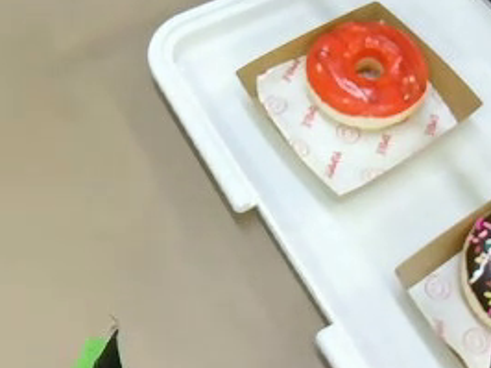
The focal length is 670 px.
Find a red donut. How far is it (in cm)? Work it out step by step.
Position in the image: (368, 67)
Opposite edges: (307, 75), (427, 75)
Size in pixels = 427 - 307 = 120 px
True size ≈ 9.1 cm
Depth = focal length × true size / size in pixels = 670 × 9.1 / 120 = 50.8 cm
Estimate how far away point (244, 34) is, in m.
0.541
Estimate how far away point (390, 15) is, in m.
0.534
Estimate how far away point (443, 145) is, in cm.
50.4
